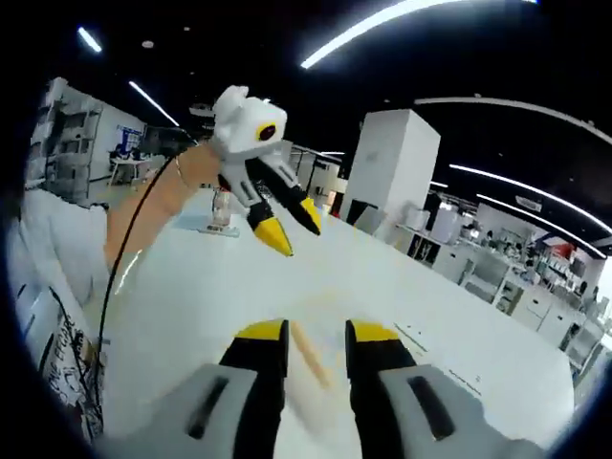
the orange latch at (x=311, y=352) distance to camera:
29.9 cm.
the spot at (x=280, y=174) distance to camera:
25.3 cm.
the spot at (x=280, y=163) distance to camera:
25.8 cm.
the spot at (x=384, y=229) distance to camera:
303.9 cm.
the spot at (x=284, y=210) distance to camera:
144.3 cm.
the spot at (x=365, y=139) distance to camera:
340.0 cm.
